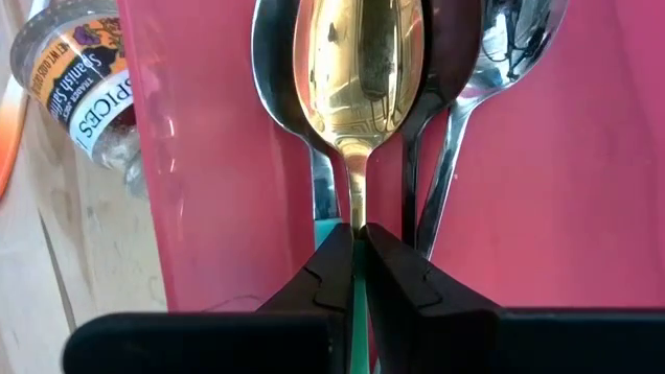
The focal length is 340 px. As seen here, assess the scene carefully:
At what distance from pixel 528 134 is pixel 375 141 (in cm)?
5.7

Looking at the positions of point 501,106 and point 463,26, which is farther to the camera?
point 501,106

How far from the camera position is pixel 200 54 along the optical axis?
0.409 ft

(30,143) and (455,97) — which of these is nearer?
(455,97)

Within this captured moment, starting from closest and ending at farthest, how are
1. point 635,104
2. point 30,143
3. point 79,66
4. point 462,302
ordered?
point 462,302, point 79,66, point 635,104, point 30,143

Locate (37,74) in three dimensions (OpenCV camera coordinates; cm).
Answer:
(-8.2, -3.1, 9.4)

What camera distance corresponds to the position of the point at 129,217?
5.46 inches

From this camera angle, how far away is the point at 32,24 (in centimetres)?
9.3

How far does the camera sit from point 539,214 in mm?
121

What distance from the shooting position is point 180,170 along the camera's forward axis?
0.13 meters

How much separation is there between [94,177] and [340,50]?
0.11 m

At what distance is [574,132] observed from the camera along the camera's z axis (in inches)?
4.61

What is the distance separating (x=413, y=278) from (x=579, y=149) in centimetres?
8.9

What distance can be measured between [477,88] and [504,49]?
1.3 centimetres

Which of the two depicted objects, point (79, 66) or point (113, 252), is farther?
point (113, 252)

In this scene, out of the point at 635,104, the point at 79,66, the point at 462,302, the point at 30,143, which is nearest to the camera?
the point at 462,302

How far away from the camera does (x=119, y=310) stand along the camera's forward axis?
14.3 centimetres

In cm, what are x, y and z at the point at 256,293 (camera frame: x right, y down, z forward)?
(-3.0, 4.1, 13.3)

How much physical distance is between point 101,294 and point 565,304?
0.18 metres

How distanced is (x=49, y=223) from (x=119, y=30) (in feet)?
0.31

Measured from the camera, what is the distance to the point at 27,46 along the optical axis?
9.3 cm

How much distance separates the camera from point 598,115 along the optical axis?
0.12 meters

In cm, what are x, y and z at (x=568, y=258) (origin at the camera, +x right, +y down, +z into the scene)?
(8.5, 2.6, 12.2)
